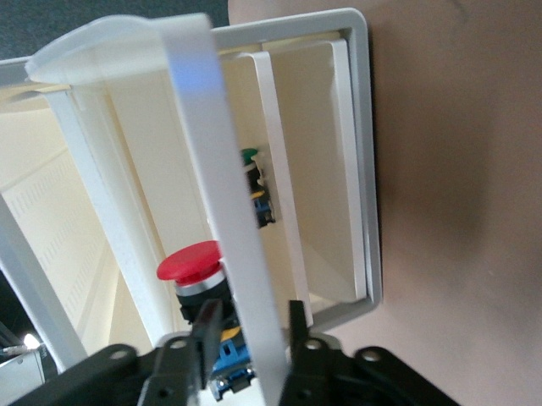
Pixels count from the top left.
The sideways and vertical offset from the gripper's axis to the pulled-out drawer at pixel (201, 135) is 1 cm left and 9 cm up.
